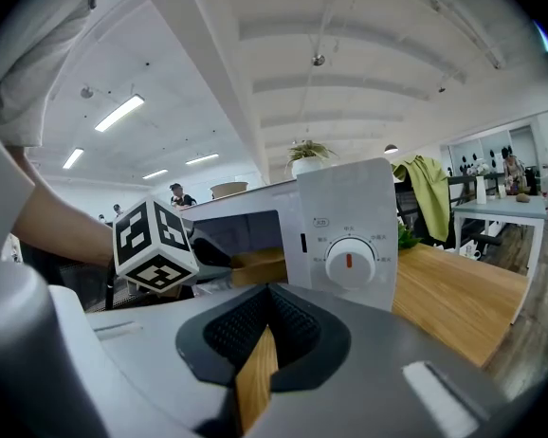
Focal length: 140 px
- From this vantage point, how far off is the spot at (147, 124)?
- Close to 2.64 metres.
- From this vantage point, how far off is the spot at (381, 215)?
- Close to 0.09 metres.
- From this vantage point, how far off is the spot at (312, 118)?
- Close to 4.00 metres.
- From this vantage point, how far off is the spot at (398, 155)?
- Close to 4.39 metres.
- From this vantage point, how far off is the spot at (218, 144)?
- Close to 4.77 metres.
